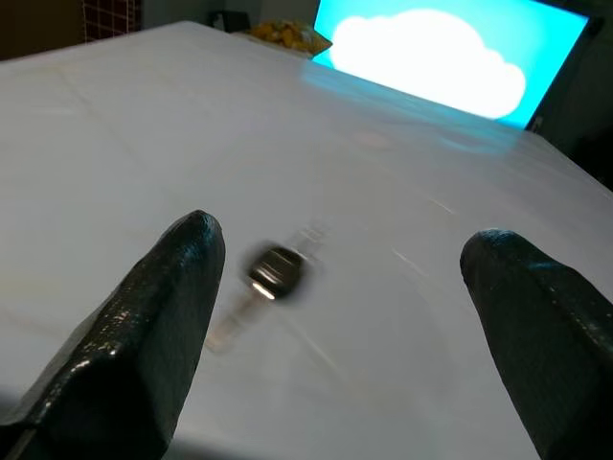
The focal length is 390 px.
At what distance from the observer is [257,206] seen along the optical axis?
0.272m

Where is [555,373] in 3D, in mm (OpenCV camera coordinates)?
(43, 26, 67)

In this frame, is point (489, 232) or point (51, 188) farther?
point (51, 188)

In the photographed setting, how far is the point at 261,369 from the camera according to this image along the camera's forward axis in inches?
6.74

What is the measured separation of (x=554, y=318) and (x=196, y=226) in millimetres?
75

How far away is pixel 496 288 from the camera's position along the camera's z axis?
0.087 metres

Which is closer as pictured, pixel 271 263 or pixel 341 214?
pixel 271 263

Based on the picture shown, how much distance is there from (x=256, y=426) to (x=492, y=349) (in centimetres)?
10.1

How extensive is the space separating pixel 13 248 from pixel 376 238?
0.214 meters

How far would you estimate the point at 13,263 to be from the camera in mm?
183

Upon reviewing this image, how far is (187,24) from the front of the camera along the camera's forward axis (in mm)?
727

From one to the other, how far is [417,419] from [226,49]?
658mm

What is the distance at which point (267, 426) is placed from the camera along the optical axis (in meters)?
0.152

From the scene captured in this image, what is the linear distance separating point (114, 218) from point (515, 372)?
0.710 feet

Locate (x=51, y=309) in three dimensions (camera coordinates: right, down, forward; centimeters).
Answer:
(-11.2, 3.6, 16.8)

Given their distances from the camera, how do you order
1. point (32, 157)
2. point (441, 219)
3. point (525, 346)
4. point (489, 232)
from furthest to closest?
1. point (441, 219)
2. point (32, 157)
3. point (489, 232)
4. point (525, 346)

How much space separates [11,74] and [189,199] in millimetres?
250

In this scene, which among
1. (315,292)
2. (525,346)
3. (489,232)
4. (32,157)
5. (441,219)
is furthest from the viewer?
(441,219)

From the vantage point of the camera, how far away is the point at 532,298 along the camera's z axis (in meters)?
0.073

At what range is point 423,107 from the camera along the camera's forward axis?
26.69 inches

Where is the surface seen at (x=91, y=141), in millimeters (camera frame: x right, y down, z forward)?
(-163, -65, 291)

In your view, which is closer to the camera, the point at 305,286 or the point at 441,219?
the point at 305,286

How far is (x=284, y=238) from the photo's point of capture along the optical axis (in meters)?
0.248
